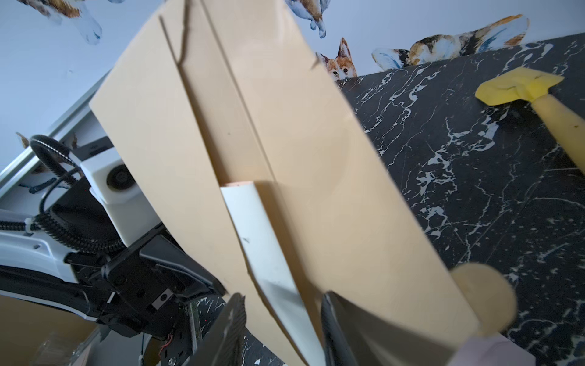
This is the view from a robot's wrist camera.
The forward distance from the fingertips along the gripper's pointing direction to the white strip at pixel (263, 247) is 1 centimeter.
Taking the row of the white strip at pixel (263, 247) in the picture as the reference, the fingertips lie below it.
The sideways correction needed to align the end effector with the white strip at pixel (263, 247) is 1 centimeter left.
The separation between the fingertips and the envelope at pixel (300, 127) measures 7 centimeters.
